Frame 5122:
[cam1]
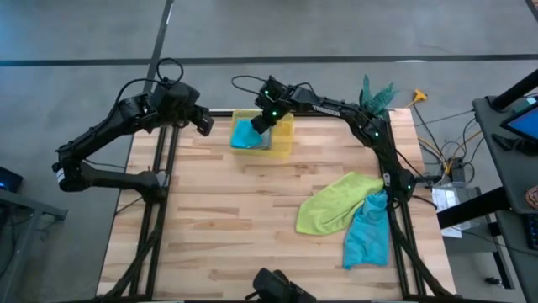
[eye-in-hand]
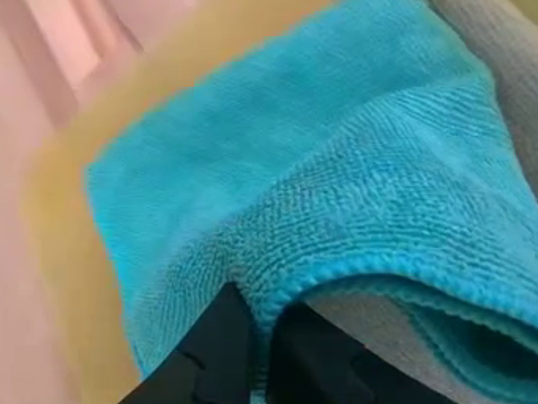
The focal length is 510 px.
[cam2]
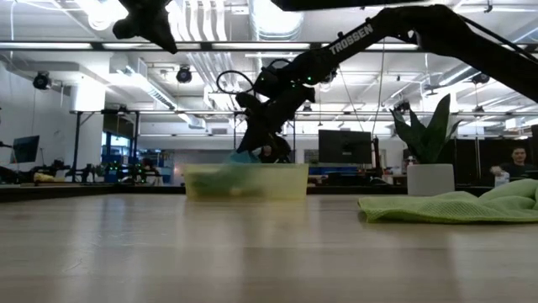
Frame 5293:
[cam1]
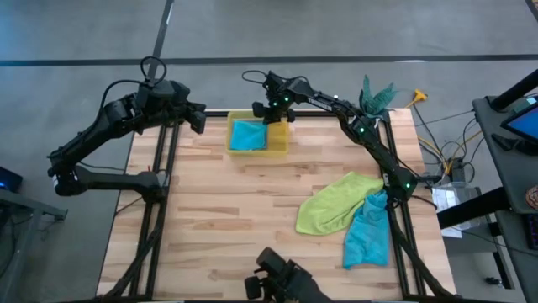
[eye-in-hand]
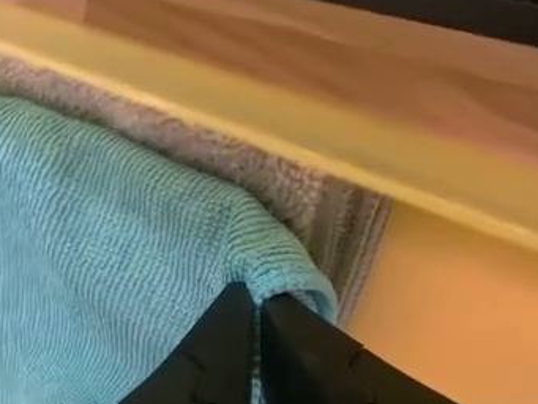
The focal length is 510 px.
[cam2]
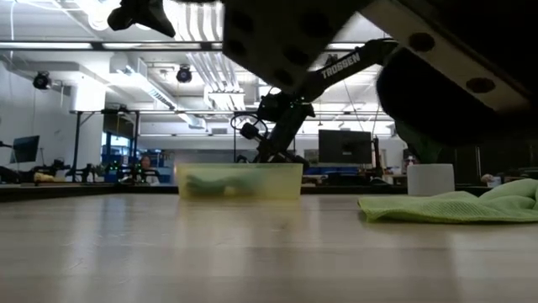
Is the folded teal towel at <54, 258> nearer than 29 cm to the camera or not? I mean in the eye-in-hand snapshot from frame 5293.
yes
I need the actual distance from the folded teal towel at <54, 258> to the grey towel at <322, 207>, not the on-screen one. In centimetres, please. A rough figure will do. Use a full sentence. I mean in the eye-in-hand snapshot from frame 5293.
The segment joining the folded teal towel at <54, 258> and the grey towel at <322, 207> has a length of 8 cm.
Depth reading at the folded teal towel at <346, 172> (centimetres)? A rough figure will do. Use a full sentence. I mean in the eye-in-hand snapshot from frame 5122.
The range from the camera to the folded teal towel at <346, 172> is 12 cm.
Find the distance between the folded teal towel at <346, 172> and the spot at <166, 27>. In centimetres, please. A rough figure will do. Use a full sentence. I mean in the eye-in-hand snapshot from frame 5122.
The folded teal towel at <346, 172> and the spot at <166, 27> are 18 cm apart.
